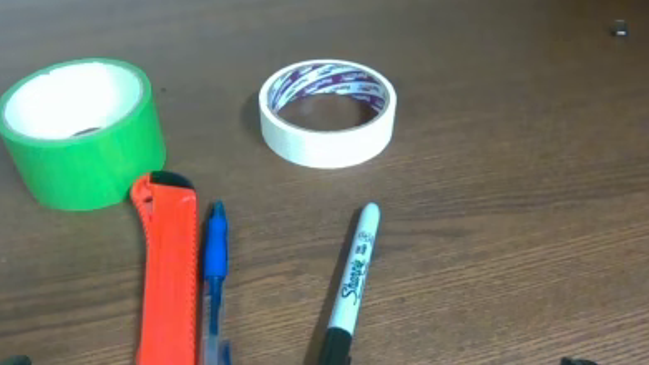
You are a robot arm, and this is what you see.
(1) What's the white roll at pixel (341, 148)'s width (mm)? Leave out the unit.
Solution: 85
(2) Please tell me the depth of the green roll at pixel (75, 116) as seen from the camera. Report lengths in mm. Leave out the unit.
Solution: 365
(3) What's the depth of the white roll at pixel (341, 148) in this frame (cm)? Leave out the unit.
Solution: 33.5
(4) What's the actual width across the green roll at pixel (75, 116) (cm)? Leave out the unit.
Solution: 8.2
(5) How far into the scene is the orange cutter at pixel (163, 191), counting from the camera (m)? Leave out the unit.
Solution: 0.307
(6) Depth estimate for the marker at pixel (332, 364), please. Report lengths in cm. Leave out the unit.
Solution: 23.7
